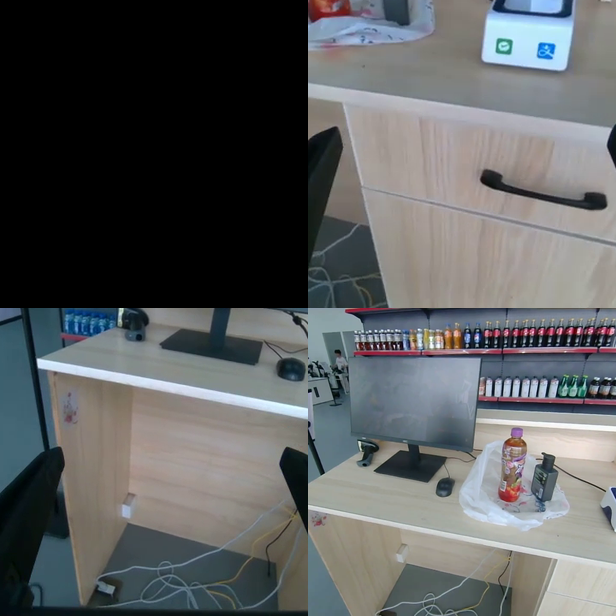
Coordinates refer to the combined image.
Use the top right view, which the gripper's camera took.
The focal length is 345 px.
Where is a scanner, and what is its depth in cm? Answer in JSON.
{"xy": [531, 25], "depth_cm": 35.5}
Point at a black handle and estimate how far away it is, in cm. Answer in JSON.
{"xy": [543, 196], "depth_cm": 35.6}
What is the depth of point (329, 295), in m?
1.150
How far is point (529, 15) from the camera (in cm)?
35.8
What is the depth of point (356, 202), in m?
1.248
